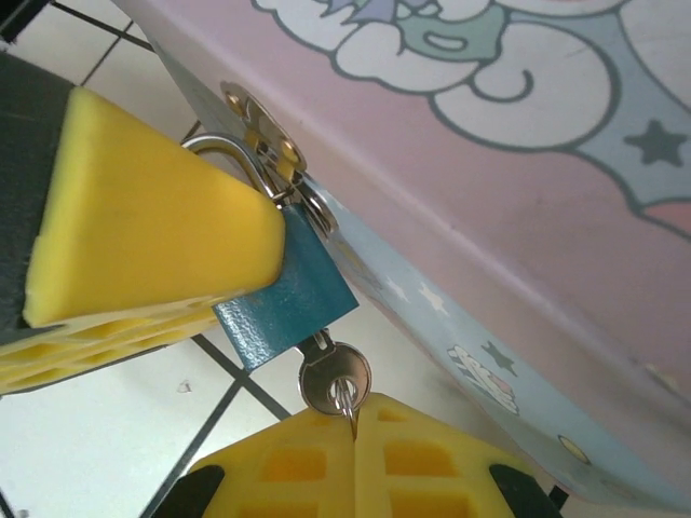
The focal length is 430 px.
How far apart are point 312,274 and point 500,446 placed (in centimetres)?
8.1

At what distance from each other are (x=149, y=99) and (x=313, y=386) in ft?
0.659

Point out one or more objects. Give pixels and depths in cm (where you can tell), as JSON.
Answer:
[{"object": "tin box", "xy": [486, 162]}, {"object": "padlock", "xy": [283, 301], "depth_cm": 7.8}, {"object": "key", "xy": [336, 380], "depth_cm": 8.6}]

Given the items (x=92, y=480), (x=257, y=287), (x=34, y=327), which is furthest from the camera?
(x=92, y=480)

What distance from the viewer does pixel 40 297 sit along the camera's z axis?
52mm

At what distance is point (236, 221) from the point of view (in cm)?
7.3

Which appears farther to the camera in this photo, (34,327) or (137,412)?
(137,412)

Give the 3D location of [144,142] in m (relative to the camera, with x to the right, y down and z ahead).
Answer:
(-0.030, -0.018, 0.063)

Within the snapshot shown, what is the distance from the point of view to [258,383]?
0.495 ft

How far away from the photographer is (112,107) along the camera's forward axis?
0.061 m

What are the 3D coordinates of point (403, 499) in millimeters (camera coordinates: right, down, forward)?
(8, 32, 57)

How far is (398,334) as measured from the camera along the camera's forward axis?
140 mm

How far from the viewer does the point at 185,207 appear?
0.218ft

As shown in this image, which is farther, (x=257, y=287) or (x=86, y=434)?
(x=86, y=434)

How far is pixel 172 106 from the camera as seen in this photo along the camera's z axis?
0.214 meters

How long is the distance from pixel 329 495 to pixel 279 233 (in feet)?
0.147

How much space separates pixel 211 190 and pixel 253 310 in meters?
0.022

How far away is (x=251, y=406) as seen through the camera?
14.9 centimetres
